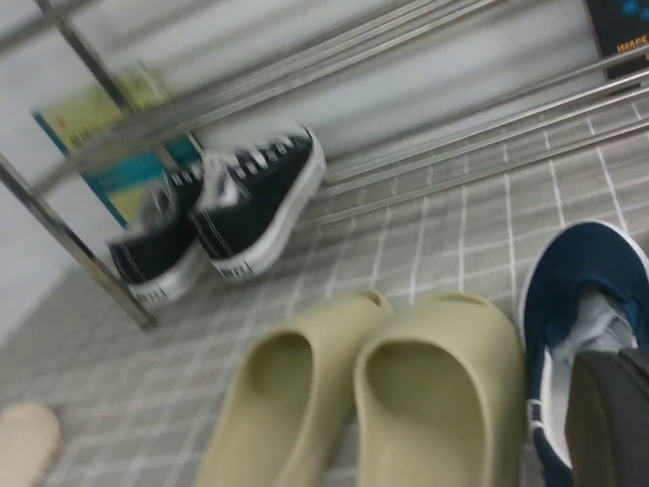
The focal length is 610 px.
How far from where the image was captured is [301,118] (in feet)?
2.77

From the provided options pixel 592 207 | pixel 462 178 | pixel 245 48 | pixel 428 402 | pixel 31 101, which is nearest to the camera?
pixel 428 402

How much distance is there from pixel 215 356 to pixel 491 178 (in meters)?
0.34

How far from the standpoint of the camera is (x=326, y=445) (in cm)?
43.9

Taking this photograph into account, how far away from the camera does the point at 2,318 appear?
961 millimetres

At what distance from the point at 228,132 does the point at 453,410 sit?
1.962 ft

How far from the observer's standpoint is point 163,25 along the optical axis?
810mm

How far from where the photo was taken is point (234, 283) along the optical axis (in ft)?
2.37

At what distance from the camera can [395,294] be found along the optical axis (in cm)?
56.0

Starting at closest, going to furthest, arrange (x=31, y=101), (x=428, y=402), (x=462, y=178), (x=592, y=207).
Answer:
(x=428, y=402) → (x=592, y=207) → (x=462, y=178) → (x=31, y=101)

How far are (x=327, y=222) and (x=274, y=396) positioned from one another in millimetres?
278

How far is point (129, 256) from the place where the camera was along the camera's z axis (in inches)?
28.43

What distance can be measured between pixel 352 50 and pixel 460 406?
1.310 feet

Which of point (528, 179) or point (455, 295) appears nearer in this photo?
point (455, 295)

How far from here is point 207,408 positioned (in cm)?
55.2

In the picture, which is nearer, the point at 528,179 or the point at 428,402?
the point at 428,402

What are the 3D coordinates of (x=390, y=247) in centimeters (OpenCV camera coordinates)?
(6.8, 0.4, 62.7)

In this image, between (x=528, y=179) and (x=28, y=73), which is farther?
(x=28, y=73)

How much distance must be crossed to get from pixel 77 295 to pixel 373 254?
0.50m

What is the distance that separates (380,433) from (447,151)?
43.6 centimetres

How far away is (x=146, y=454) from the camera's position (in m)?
0.54

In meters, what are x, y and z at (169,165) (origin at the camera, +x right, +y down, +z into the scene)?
(-0.222, -0.112, 0.894)

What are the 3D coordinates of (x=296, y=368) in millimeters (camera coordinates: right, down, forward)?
(-22, 99, 486)
